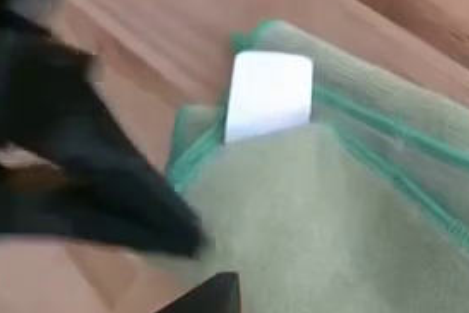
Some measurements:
- How wide does the hand have to open to take the small white tag, in cm? Return JSON.
- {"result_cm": 3.8}
